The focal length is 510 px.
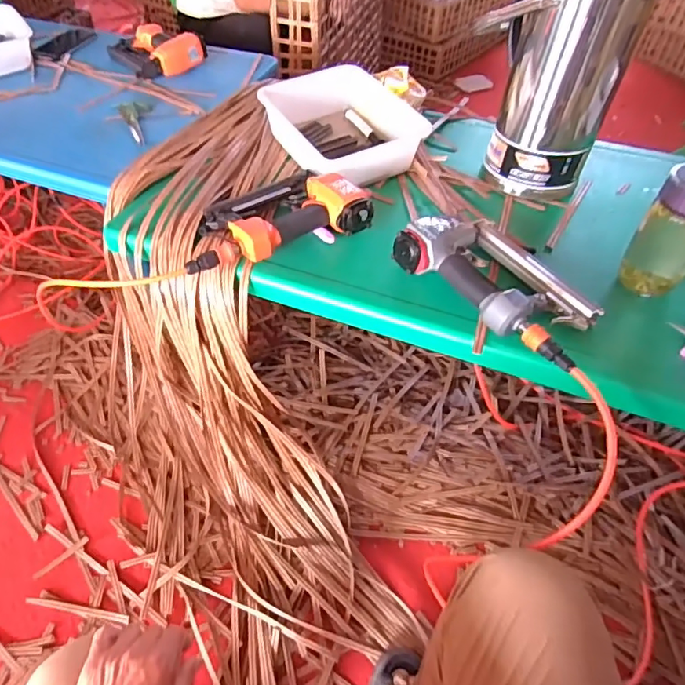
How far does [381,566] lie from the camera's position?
0.970 metres

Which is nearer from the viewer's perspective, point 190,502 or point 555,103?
point 555,103

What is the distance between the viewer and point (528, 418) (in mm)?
1206

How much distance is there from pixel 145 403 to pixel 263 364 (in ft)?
0.961

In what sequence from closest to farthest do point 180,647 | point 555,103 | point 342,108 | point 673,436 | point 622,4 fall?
point 180,647 < point 622,4 < point 555,103 < point 342,108 < point 673,436

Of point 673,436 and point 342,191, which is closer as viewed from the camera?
point 342,191

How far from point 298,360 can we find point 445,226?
59.8 centimetres

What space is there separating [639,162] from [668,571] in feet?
2.431

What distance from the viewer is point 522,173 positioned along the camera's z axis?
2.800 feet

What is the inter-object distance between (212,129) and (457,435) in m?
0.788

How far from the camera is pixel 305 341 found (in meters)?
1.285

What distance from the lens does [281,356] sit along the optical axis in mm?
1246

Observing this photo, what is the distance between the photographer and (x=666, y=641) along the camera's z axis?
928 mm

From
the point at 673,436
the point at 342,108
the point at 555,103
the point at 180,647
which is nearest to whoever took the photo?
the point at 180,647

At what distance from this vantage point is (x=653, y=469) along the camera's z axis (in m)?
1.157

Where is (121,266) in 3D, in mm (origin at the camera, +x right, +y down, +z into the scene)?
(-364, -123, 806)

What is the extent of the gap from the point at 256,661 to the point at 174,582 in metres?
0.197

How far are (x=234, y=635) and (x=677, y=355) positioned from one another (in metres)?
0.788

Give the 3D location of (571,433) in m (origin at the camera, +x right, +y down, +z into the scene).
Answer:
(0.493, 0.203, 1.177)

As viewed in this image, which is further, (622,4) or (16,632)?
(16,632)

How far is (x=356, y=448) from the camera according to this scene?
108.4 cm

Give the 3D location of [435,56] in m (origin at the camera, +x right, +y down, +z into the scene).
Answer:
(0.373, -1.193, 2.244)

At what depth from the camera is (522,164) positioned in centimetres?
84.7
